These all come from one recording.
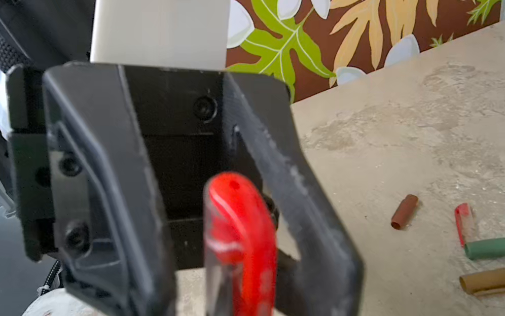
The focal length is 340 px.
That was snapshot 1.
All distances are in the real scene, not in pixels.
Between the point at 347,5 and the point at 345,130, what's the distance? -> 23.8 centimeters.
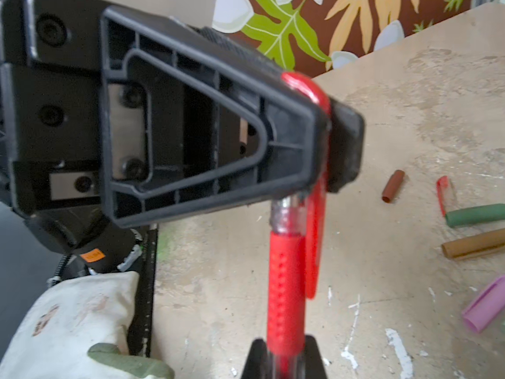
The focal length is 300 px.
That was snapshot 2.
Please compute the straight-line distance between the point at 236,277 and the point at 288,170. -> 28.5 centimeters.
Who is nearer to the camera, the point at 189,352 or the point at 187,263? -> The point at 189,352.
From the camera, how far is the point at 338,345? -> 24.9 centimeters.
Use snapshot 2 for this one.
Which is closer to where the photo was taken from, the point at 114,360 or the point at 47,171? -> The point at 47,171.
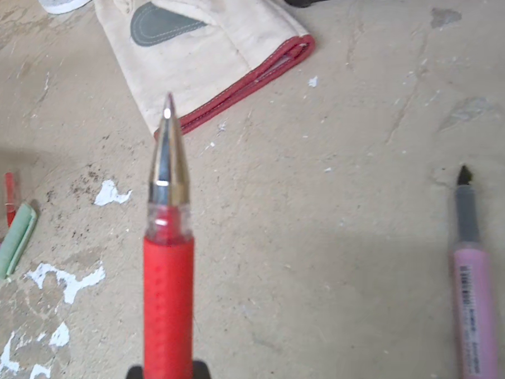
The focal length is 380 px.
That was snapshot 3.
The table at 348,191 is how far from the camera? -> 23.4 centimeters.
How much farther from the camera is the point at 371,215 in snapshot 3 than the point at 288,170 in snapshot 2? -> 16.0 centimeters.
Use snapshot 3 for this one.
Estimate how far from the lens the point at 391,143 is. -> 24.2 centimeters.
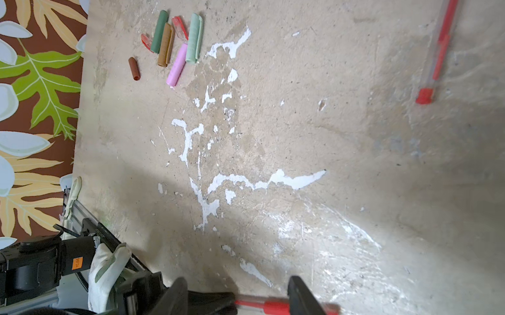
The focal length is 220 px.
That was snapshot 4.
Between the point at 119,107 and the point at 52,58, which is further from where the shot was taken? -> The point at 52,58.
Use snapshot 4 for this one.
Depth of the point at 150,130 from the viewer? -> 34.7 centimeters.
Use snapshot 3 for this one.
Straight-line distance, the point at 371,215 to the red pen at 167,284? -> 17.1 centimeters.
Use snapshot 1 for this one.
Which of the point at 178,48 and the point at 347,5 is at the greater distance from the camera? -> The point at 347,5.
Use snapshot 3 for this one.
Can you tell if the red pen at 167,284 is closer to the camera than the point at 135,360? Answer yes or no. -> Yes.
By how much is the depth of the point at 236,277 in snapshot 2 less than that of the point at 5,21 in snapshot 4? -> 14.1 centimeters.
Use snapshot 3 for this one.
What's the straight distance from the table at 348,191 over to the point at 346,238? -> 2.7 centimeters.
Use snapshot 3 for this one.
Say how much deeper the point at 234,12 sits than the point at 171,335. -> 22.7 centimeters.
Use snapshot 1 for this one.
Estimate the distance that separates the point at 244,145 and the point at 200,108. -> 2.1 centimeters.
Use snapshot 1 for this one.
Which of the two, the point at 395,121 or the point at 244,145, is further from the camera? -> The point at 395,121.
